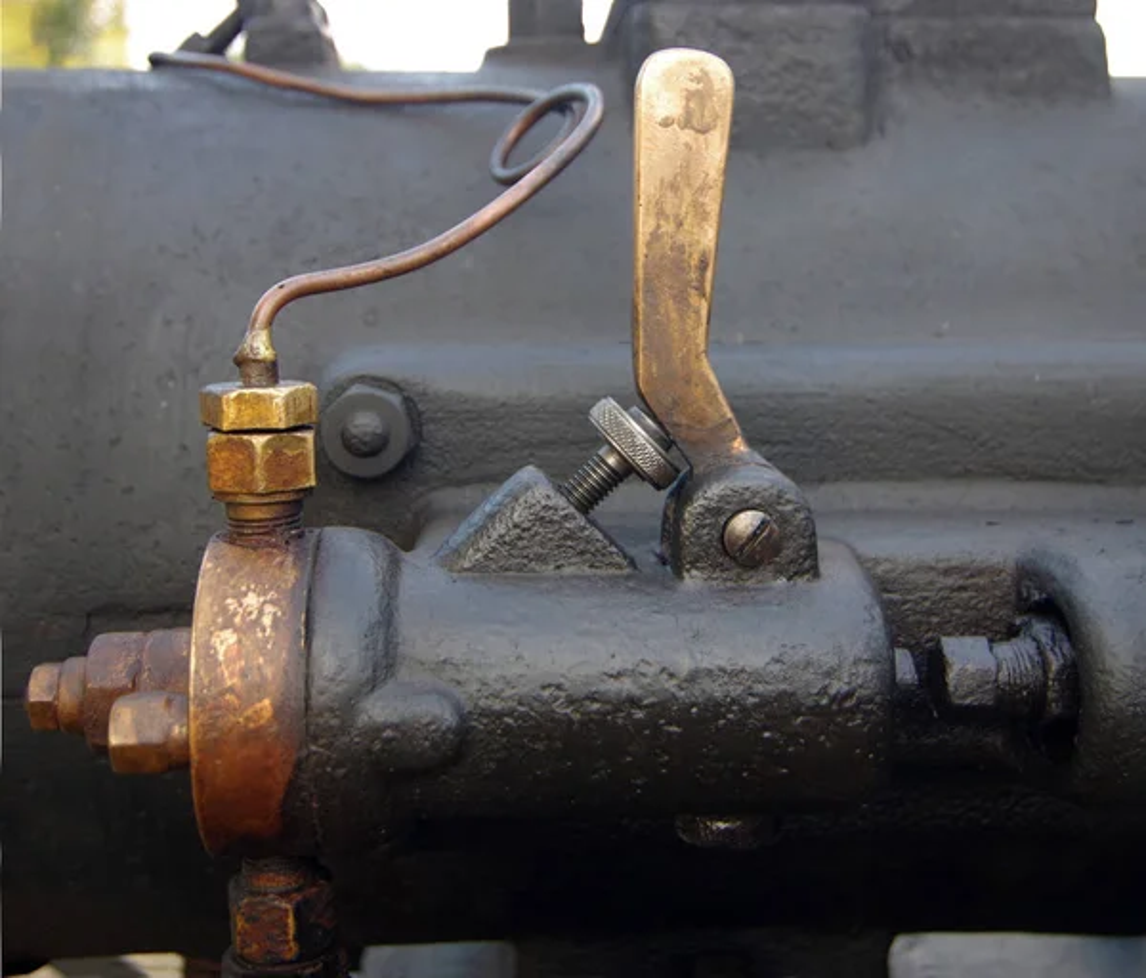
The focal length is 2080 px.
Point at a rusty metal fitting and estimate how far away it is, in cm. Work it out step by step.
Location: (107, 680)
Opposite edges: (29, 715), (190, 644)
Apparent size = sqrt((190 - 29)^2 + (715 - 644)^2) = 176 px
True size ≈ 3.5 cm
Depth = focal length * true size / apparent size = 2080 * 3.5 / 176 = 41.4 cm
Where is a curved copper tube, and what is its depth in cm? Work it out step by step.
Location: (438, 247)
Opposite edges: (235, 354), (598, 90)
Apparent size = sqrt((598 - 235)^2 + (354 - 90)^2) = 449 px
True size ≈ 9.9 cm
Depth = focal length * true size / apparent size = 2080 * 9.9 / 449 = 45.9 cm
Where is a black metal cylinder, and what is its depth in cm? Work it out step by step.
Location: (581, 690)
Opposite edges: (312, 696), (891, 690)
Apparent size = sqrt((891 - 312)^2 + (696 - 690)^2) = 579 px
True size ≈ 11.5 cm
Depth = focal length * true size / apparent size = 2080 * 11.5 / 579 = 41.3 cm
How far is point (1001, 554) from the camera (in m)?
0.463
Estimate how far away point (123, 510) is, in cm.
48.5
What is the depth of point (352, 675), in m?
0.405
